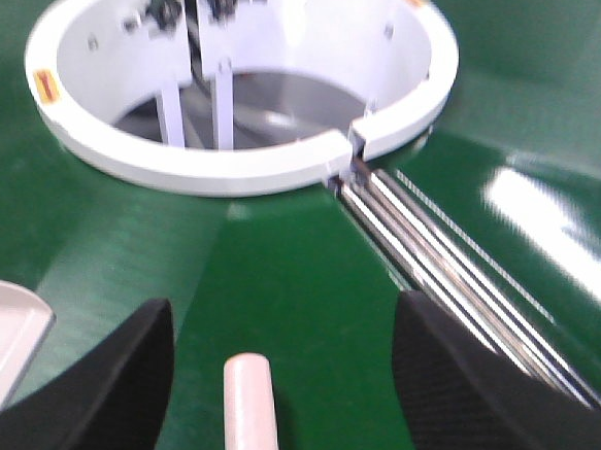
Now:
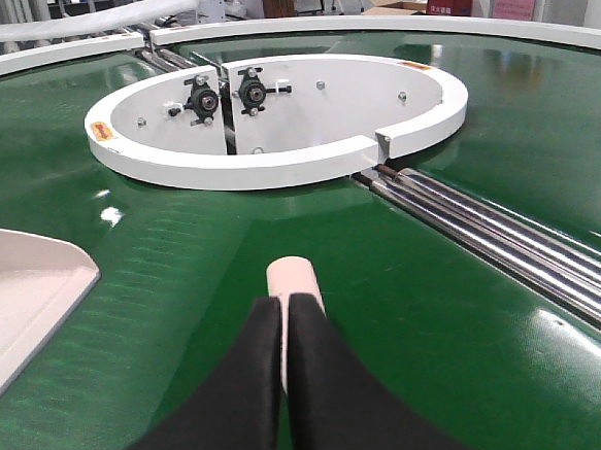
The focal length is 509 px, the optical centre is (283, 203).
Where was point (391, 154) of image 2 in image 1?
[365, 155]
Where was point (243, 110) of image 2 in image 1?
[211, 16]
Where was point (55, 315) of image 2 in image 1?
[9, 374]
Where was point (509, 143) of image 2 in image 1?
[489, 139]
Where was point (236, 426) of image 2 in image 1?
on the gripper
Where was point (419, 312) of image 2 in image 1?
[366, 394]
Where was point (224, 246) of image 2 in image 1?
[183, 281]
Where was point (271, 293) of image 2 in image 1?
[227, 406]
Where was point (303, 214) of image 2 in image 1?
[267, 237]
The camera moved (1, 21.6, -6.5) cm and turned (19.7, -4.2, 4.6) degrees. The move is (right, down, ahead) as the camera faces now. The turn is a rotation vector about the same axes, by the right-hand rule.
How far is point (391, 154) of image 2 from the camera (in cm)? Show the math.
In image 1: (365, 155)
Lens distortion: small
Corrected for the turn = (365, 155) rotated by (-19.7, 4.2, -4.6) degrees = (410, 325)
Disparity in y = 325 − 154 = 171 px
Pixels from centre = 325 − 203 = 122 px
Depth = (focal length × move down − pixels from centre × move ahead) ÷ disparity = (509 × 21.6 − 122 × (-6.5)) ÷ 171 = (10994.4 − (-793)) ÷ 171 = 11787.4 ÷ 171 = 68.9 cm
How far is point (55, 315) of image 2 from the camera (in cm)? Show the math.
In image 1: (9, 374)
Lens distortion: small
Corrected for the turn = (9, 374) rotated by (-19.7, 4.2, -4.6) degrees = (29, 618)
Disparity in y = 618 − 315 = 303 px
Pixels from centre = 618 − 203 = 415 px
Depth = (focal length × move down − pixels from centre × move ahead) ÷ disparity = (509 × 21.6 − 415 × (-6.5)) ÷ 303 = (10994.4 − (-2697.5)) ÷ 303 = 13691.9 ÷ 303 = 45.2 cm
